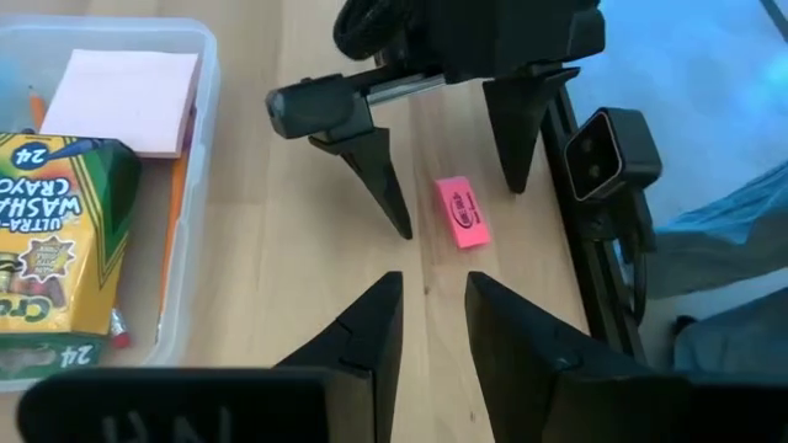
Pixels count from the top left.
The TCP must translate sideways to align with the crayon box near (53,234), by 16.7 centimeters left.
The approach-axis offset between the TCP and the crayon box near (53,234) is 7.1 centimeters.
